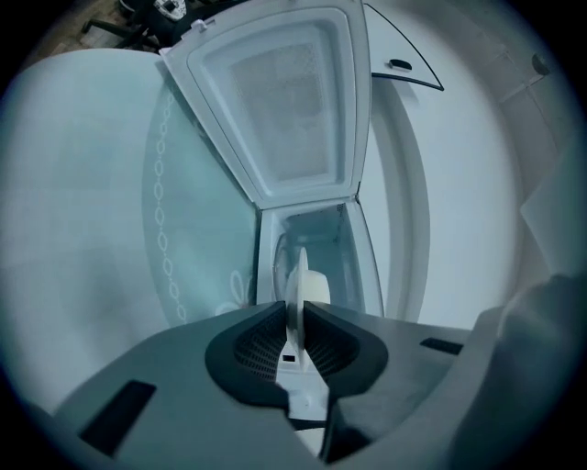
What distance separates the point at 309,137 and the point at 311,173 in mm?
72

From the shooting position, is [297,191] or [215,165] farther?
[297,191]

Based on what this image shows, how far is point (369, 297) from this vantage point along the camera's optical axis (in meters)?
0.220

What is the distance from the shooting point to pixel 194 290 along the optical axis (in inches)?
5.75

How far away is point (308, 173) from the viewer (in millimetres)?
255

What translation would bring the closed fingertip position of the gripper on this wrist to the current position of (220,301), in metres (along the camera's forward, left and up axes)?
(0.076, 0.120, -0.049)

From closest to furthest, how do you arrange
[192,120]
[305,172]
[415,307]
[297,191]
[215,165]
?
[192,120], [215,165], [305,172], [297,191], [415,307]

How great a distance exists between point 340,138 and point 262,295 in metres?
0.318

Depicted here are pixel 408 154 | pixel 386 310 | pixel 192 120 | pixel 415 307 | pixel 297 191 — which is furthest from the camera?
pixel 386 310

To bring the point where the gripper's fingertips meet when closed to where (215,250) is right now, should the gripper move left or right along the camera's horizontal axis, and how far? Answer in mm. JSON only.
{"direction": "left", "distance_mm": 128}

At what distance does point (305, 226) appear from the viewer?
1.481 feet

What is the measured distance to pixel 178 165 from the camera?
13.5 centimetres

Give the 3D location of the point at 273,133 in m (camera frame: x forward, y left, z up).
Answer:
(0.188, 0.031, 0.159)

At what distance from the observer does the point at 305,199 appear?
309mm

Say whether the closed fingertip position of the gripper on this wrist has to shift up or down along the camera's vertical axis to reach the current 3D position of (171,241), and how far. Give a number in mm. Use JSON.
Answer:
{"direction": "up", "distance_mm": 46}

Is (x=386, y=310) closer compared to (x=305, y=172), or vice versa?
(x=305, y=172)

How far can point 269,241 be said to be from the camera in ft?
1.020

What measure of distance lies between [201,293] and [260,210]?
0.243 metres

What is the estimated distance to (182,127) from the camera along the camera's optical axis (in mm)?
132

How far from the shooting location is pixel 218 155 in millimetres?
214

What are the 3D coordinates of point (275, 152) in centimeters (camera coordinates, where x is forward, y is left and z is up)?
(21.8, 3.1, 14.2)

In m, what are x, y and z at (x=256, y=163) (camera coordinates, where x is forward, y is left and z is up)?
(0.234, 0.069, 0.130)

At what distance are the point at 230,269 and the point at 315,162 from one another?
24.4cm

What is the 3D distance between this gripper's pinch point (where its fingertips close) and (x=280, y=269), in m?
0.194

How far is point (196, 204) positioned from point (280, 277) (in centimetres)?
21.3

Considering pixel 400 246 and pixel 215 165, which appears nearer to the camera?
pixel 215 165

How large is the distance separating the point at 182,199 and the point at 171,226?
1.48 inches
